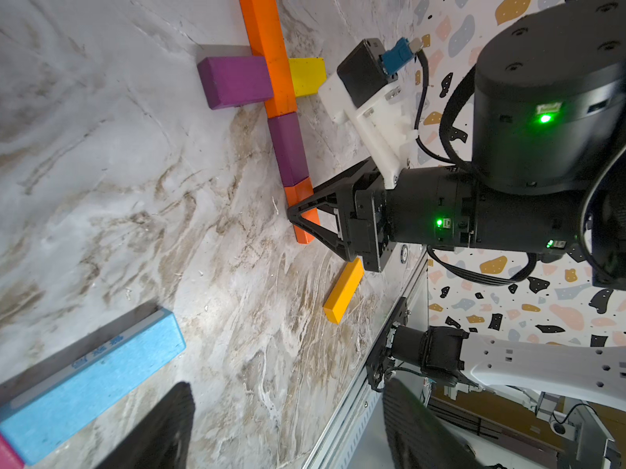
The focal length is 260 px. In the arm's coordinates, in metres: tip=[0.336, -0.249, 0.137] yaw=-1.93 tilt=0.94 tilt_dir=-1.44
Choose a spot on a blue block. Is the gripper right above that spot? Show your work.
Blue block: at (49, 412)
Spot straight below the gripper: (152, 318)
Gap right in the image ≈ -0.051 m
Gap up in the image ≈ -0.030 m
Image right, in the arm's axes = (cos(yaw), sin(yaw)) = (cos(-1.93), sin(-1.93)) = (-0.352, -0.936)
Image up, in the arm's axes = (-sin(yaw), cos(yaw)) = (0.936, -0.352)
Move = gap right · image right + gap up · image up = -0.051 · (-0.352, -0.936) + (-0.030) · (0.936, -0.352) = (-0.010, 0.058) m
New position = tip + move = (0.336, -0.249) + (-0.010, 0.058) = (0.326, -0.191) m
Length of the move = √((-0.010)² + 0.058²) = 0.059 m
Lined up (within 0.02 m)? 0.059 ≥ 0.02, so no
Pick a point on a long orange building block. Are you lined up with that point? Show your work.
Long orange building block: at (281, 100)
Spot straight below the gripper: (152, 318)
Gap right in the image ≈ 0.115 m
Gap up in the image ≈ 0.158 m
Image right, in the arm's axes = (cos(yaw), sin(yaw)) = (cos(-1.93), sin(-1.93)) = (-0.352, -0.936)
Image up, in the arm's axes = (-sin(yaw), cos(yaw)) = (0.936, -0.352)
Move = gap right · image right + gap up · image up = 0.115 · (-0.352, -0.936) + 0.158 · (0.936, -0.352) = (0.107, -0.163) m
New position = tip + move = (0.336, -0.249) + (0.107, -0.163) = (0.443, -0.412) m
Length of the move = √(0.107² + (-0.163)²) = 0.195 m
Lined up (within 0.02 m)? 0.195 ≥ 0.02, so no
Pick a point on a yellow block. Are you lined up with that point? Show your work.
Yellow block: at (307, 69)
Spot straight below the gripper: (152, 318)
Gap right in the image ≈ 0.151 m
Gap up in the image ≈ 0.196 m
Image right, in the arm's axes = (cos(yaw), sin(yaw)) = (cos(-1.93), sin(-1.93)) = (-0.352, -0.936)
Image up, in the arm's axes = (-sin(yaw), cos(yaw)) = (0.936, -0.352)
Move = gap right · image right + gap up · image up = 0.151 · (-0.352, -0.936) + 0.196 · (0.936, -0.352) = (0.130, -0.210) m
New position = tip + move = (0.336, -0.249) + (0.130, -0.210) = (0.466, -0.459) m
Length of the move = √(0.130² + (-0.210)²) = 0.247 m
Lined up (within 0.02 m)? 0.247 ≥ 0.02, so no
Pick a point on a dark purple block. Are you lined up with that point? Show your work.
Dark purple block: at (234, 79)
Spot straight below the gripper: (152, 318)
Gap right in the image ≈ 0.062 m
Gap up in the image ≈ 0.156 m
Image right, in the arm's axes = (cos(yaw), sin(yaw)) = (cos(-1.93), sin(-1.93)) = (-0.352, -0.936)
Image up, in the arm's axes = (-sin(yaw), cos(yaw)) = (0.936, -0.352)
Move = gap right · image right + gap up · image up = 0.062 · (-0.352, -0.936) + 0.156 · (0.936, -0.352) = (0.124, -0.113) m
New position = tip + move = (0.336, -0.249) + (0.124, -0.113) = (0.460, -0.362) m
Length of the move = √(0.124² + (-0.113)²) = 0.168 m
Lined up (within 0.02 m)? 0.168 ≥ 0.02, so no
